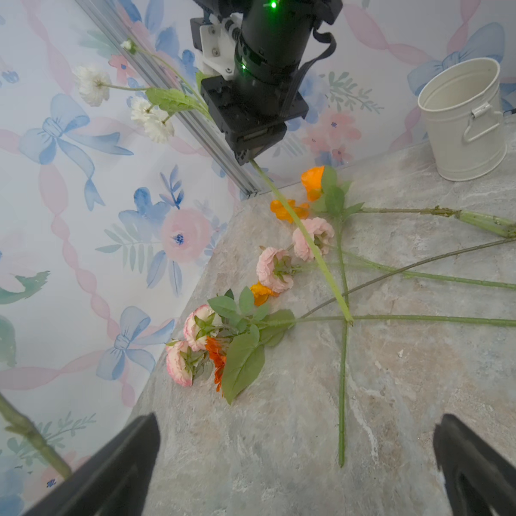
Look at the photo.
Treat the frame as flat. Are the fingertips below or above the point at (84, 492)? above
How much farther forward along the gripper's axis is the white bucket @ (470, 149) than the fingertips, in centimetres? roughly 34.7 cm
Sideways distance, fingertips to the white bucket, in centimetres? 24.0 cm to the right
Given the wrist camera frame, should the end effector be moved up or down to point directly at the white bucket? up
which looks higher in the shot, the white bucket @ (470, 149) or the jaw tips the white bucket @ (470, 149)
